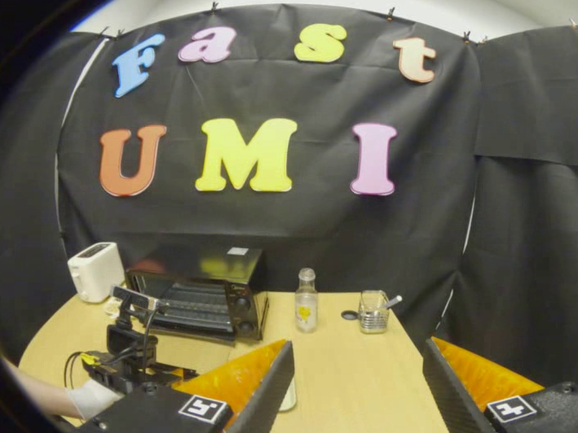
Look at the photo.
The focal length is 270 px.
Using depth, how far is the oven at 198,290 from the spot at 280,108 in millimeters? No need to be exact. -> My estimate is 764 mm.
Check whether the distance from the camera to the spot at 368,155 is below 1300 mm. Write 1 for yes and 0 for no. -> 1
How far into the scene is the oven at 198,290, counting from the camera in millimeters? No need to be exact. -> Maybe 721 mm.
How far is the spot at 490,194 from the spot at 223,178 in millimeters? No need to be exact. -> They're about 986 mm apart.
